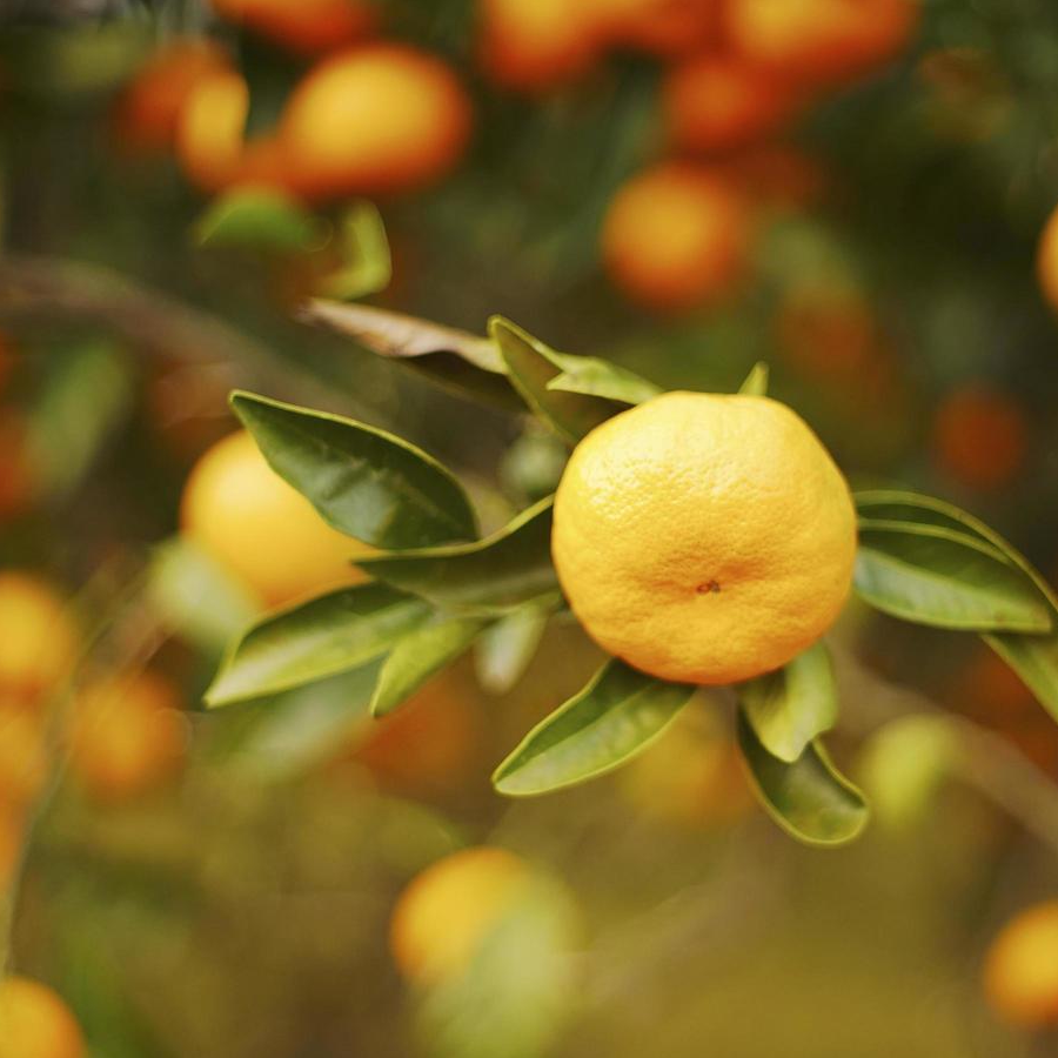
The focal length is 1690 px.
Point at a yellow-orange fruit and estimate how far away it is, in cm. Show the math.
Location: (263, 527)
Opposite edges: (194, 467), (337, 587)
Span in the image = sqrt((337 - 194)^2 + (587 - 467)^2) = 187 px
Real span: about 5.0 cm
Depth = focal length * real span / span in the image = 1690 * 5.0 / 187 = 45.2 cm
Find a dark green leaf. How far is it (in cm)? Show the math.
Location: (360, 475)
Opposite edges: (230, 404), (474, 537)
Span in the image = sqrt((474 - 230)^2 + (537 - 404)^2) = 278 px
Real span: about 5.8 cm
Depth = focal length * real span / span in the image = 1690 * 5.8 / 278 = 35.3 cm
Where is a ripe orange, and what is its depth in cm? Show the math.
Location: (702, 537)
Opposite edges: (554, 509), (851, 561)
Span in the image = sqrt((851 - 554)^2 + (561 - 509)^2) = 302 px
Real span: about 5.7 cm
Depth = focal length * real span / span in the image = 1690 * 5.7 / 302 = 31.9 cm
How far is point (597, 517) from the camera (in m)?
0.317
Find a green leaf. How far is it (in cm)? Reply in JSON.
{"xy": [1020, 649], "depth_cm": 35.3}
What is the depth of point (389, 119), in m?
0.483
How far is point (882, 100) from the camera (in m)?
0.574
